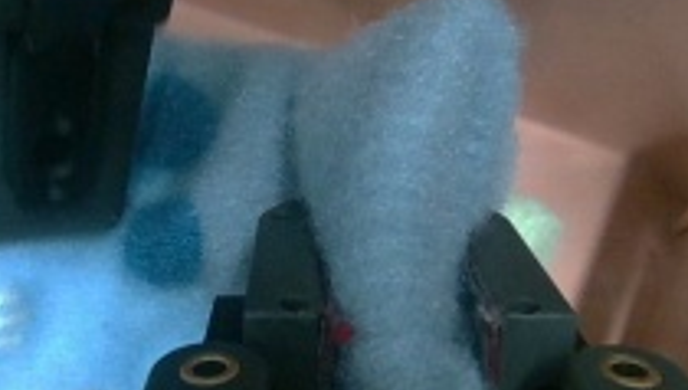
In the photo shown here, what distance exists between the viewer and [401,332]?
8.1cm

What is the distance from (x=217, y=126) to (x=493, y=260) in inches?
1.64

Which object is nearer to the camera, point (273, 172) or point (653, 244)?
point (273, 172)

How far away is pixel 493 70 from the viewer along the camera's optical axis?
9.4 cm

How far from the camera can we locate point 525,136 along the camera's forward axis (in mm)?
178

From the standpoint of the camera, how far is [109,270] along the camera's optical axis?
96 mm

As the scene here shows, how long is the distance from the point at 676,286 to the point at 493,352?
104 millimetres

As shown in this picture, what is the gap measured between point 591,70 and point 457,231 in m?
0.074

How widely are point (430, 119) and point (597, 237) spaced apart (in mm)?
96

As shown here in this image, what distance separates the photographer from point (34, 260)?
107 mm

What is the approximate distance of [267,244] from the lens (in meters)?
0.088

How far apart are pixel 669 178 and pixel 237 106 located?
111mm

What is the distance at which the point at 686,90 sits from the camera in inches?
5.41

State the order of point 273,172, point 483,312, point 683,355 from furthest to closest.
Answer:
point 683,355 > point 273,172 > point 483,312

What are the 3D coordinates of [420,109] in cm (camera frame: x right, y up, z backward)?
(0.9, 1.0, -8.9)

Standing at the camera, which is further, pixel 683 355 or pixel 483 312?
pixel 683 355

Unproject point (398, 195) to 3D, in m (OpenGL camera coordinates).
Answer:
(0.006, 0.000, -0.087)

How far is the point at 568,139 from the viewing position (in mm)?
176

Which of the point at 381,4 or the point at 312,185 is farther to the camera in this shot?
the point at 381,4

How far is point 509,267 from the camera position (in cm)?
8.5

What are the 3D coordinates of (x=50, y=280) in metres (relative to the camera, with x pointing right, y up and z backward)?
(-0.044, -0.013, -0.103)

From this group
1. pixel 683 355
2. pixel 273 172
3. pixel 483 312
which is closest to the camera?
pixel 483 312
